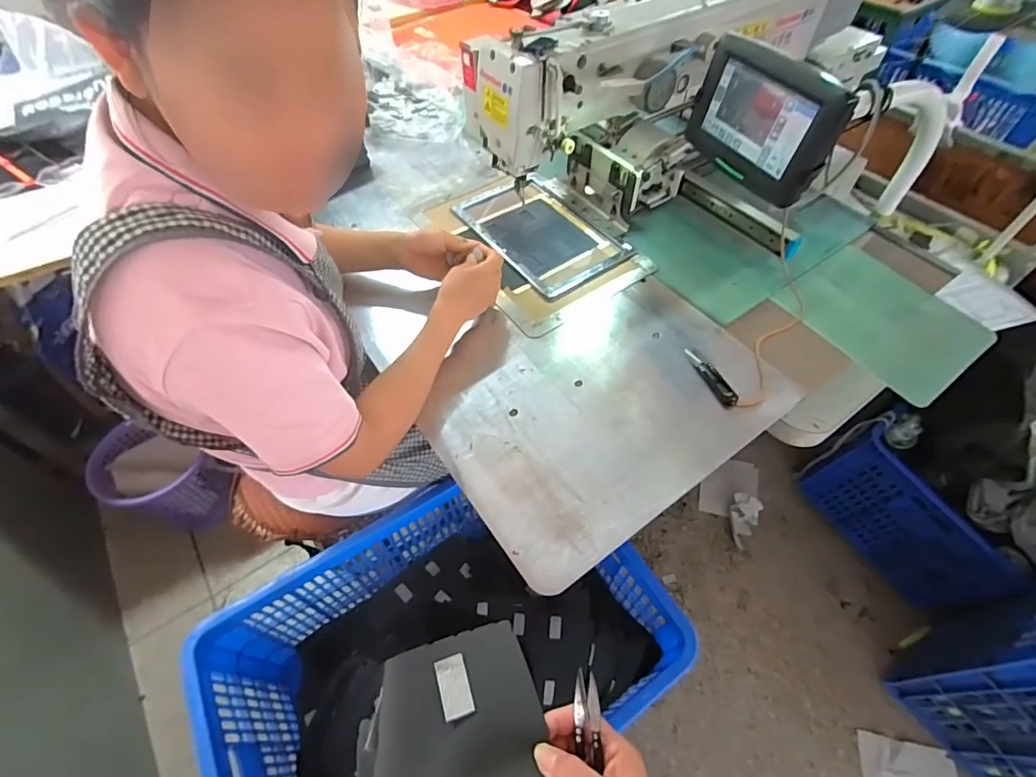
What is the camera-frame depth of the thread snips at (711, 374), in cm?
65.1
